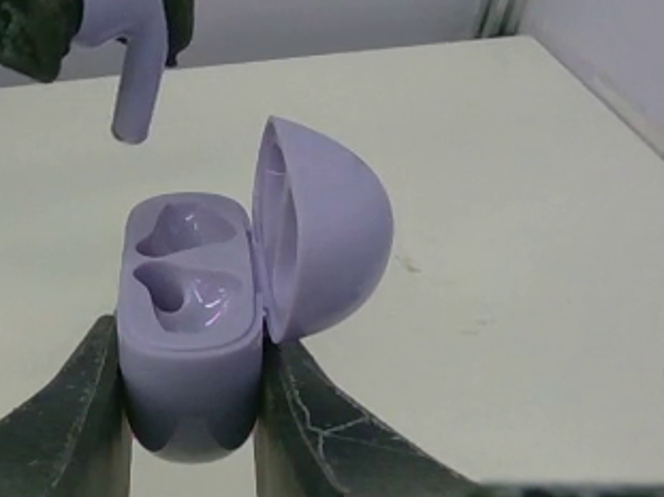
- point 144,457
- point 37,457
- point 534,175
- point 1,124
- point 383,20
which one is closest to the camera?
point 37,457

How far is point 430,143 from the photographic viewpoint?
0.694 metres

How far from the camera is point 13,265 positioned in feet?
1.716

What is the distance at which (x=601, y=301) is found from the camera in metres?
0.591

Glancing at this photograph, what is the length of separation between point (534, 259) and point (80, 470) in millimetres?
558

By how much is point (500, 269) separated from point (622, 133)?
0.747ft

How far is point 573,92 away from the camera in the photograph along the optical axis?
786 millimetres

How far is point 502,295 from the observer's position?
580mm

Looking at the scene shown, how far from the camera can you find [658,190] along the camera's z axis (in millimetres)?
695

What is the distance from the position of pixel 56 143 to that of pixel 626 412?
433mm

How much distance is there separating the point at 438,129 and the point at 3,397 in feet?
1.376

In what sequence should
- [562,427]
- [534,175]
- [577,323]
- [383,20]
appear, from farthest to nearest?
[383,20] > [534,175] > [577,323] > [562,427]

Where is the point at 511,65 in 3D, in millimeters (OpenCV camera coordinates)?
(164, -171, 806)

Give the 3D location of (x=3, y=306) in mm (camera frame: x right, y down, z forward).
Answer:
(-205, 36, 498)

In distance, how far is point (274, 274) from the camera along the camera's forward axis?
0.383 ft

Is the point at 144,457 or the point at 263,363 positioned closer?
the point at 263,363

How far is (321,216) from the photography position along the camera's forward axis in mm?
111

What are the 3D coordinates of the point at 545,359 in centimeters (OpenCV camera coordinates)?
(13.1, 6.9, 54.5)

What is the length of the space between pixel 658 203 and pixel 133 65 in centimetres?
62.3

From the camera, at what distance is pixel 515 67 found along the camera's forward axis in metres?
0.804

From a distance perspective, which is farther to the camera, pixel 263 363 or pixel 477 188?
pixel 477 188

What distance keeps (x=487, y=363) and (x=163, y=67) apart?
43.6 cm

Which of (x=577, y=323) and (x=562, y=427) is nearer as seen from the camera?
(x=562, y=427)
